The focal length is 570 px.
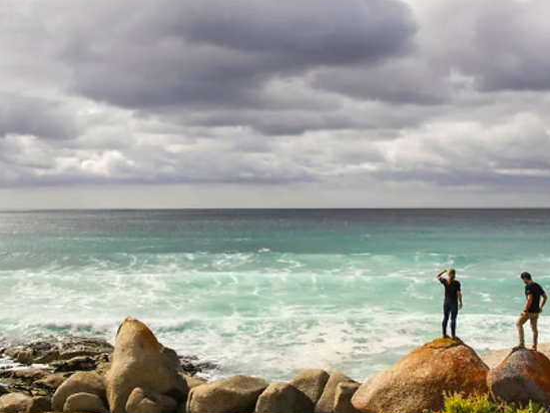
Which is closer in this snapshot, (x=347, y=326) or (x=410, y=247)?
(x=347, y=326)

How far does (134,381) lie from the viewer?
14516 millimetres

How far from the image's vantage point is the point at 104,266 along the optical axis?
4683cm

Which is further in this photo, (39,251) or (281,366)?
(39,251)

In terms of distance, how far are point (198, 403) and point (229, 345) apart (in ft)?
28.8

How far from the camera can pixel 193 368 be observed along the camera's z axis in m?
19.4

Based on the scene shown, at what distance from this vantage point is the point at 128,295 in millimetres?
32591

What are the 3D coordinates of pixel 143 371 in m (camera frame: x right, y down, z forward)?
(-3.41, 4.28, 14.59)

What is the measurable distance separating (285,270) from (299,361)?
75.1 feet

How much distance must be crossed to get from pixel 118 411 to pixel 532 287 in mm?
10890

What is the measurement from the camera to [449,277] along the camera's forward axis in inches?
563

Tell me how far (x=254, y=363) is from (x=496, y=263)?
33680mm

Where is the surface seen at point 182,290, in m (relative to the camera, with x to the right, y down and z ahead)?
(-5.52, 5.04, 33.86)

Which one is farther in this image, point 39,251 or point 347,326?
point 39,251

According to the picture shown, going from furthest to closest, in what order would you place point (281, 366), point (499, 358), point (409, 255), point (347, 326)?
point (409, 255), point (347, 326), point (281, 366), point (499, 358)

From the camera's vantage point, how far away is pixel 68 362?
20172 mm

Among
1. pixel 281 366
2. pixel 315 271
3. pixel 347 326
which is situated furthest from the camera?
pixel 315 271

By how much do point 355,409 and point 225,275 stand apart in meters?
27.2

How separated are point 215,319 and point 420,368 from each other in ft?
52.7

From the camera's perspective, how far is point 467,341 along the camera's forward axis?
71.2 feet

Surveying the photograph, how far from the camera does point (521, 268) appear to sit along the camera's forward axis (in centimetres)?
4366

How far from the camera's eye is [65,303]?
100 ft

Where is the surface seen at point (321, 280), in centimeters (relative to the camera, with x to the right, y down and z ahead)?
(303, 486, 3706)
